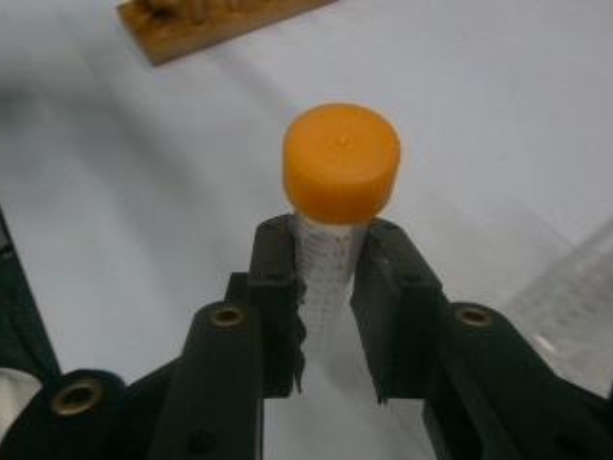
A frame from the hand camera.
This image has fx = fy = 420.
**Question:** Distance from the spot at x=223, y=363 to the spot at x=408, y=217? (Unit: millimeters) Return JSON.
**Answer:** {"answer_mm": 192}

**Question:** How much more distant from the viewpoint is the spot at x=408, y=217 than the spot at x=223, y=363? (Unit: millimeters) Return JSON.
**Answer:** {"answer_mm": 177}

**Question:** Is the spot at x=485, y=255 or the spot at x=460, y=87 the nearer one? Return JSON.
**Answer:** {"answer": "spot at x=485, y=255"}

